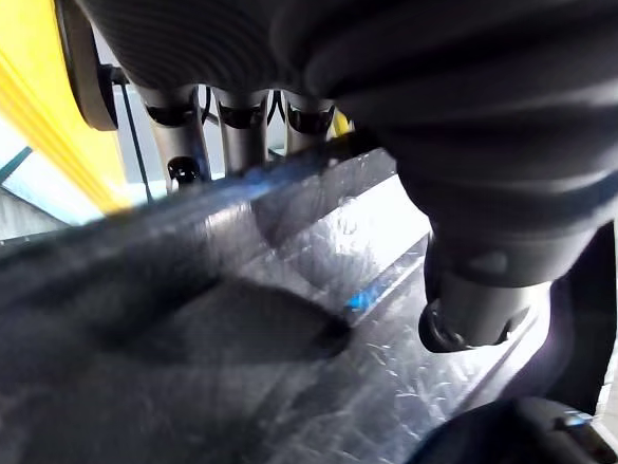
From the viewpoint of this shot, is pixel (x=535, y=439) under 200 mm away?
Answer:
yes
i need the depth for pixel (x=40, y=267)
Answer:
87 mm
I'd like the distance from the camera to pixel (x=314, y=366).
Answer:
142 mm
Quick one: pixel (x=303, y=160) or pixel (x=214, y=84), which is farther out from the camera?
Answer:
pixel (x=303, y=160)
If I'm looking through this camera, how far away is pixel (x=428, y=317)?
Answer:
112 mm
